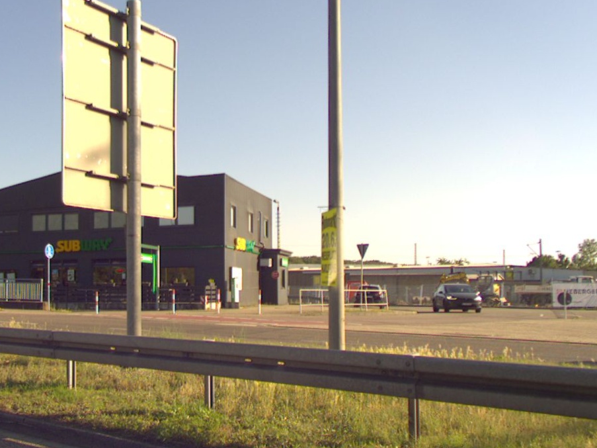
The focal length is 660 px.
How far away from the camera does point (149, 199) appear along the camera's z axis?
10.5m

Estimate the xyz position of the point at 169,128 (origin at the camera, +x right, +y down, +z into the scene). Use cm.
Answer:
(-216, -157, 1100)

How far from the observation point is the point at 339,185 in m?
8.20

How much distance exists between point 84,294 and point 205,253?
7.09 metres

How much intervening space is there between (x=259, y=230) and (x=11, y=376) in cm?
3535

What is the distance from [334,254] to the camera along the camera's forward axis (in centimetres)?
802

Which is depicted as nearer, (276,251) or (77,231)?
(77,231)

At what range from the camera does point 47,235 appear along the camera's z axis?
128 feet

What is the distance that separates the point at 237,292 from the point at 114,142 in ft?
88.8

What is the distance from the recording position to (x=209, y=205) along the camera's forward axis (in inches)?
1444

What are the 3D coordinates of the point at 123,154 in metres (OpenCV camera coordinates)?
(-2.69, -1.05, 9.98)

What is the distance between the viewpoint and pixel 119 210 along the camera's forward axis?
981 cm

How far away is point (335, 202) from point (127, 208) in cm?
350

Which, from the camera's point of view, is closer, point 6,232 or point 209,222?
point 209,222

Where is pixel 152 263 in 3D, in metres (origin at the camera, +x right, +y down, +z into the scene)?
(-7.48, 1.91, 33.08)

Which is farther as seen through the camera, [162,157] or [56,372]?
[162,157]

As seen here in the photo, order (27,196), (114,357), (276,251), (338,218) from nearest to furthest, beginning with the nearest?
(114,357)
(338,218)
(27,196)
(276,251)

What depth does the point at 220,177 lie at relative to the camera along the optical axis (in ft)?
121

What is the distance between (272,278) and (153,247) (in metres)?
9.23

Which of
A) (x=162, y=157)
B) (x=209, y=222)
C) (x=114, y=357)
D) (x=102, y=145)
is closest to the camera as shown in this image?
(x=114, y=357)

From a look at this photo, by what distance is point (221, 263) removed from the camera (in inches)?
1435

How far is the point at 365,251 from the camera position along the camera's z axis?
33358 mm

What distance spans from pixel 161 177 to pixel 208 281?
77.5ft
